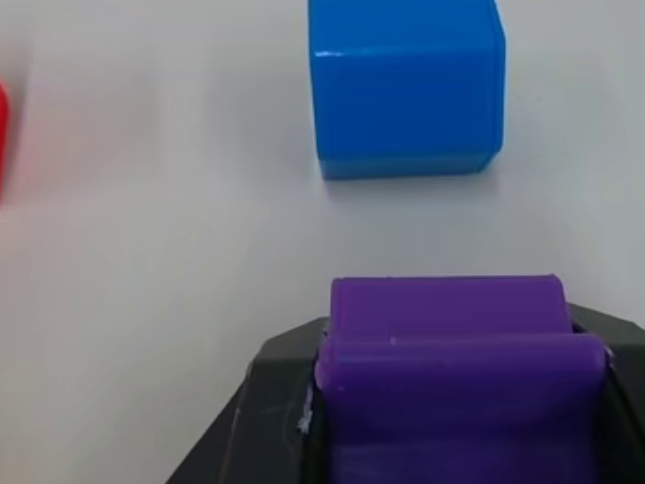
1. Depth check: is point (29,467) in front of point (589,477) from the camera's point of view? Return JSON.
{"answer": false}
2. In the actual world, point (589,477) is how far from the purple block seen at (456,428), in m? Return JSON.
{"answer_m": 0.015}
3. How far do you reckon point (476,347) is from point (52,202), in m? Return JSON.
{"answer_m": 0.095}
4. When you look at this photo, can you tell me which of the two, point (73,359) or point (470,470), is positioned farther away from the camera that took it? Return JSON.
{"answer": "point (73,359)"}
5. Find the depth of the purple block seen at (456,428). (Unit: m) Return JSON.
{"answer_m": 0.070}
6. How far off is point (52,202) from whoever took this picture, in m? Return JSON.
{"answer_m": 0.134}
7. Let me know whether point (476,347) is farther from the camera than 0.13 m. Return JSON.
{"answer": false}
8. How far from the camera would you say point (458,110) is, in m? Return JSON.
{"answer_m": 0.116}
